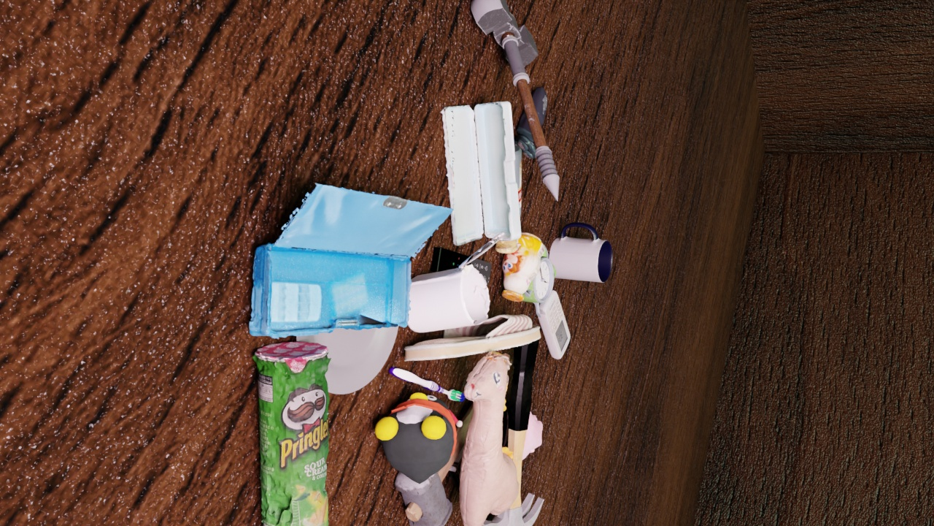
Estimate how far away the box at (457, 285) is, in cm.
85.0
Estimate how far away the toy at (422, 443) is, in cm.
86.6
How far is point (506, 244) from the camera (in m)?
1.011
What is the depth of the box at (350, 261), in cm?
72.5
